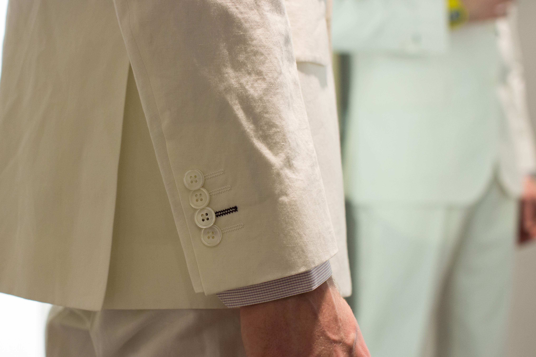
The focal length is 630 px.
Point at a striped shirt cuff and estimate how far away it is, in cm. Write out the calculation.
Position in the image: (277, 288)
Edges: (222, 302), (331, 273)
Span in the image = √((331 − 222)² + (302 − 273)²) = 113 px
True span ≈ 8.6 cm
Depth = focal length × true span / span in the image = 630 × 8.6 / 113 = 47.9 cm
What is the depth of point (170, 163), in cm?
48.3
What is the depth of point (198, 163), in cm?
48.1
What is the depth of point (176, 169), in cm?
48.2
